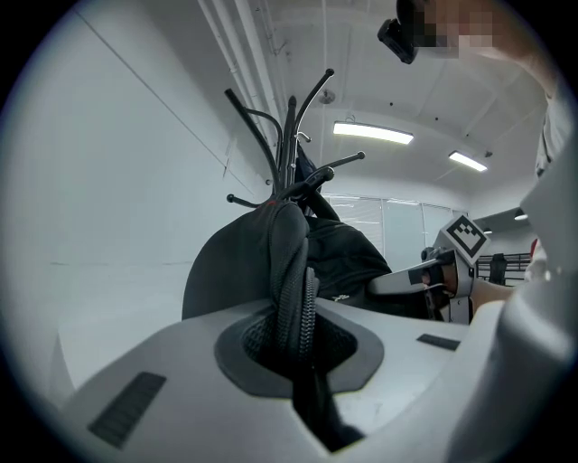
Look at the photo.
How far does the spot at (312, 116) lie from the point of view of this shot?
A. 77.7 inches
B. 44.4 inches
A. 77.7 inches
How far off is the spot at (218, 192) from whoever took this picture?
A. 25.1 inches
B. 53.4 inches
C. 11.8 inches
B. 53.4 inches
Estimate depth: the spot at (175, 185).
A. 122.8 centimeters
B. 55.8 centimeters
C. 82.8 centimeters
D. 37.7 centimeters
C. 82.8 centimeters
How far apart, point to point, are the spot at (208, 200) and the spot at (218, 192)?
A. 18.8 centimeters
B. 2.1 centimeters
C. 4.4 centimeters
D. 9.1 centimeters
A. 18.8 centimeters
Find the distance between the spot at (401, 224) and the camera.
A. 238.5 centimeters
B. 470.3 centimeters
A. 238.5 centimeters
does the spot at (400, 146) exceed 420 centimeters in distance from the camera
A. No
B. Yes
A. No
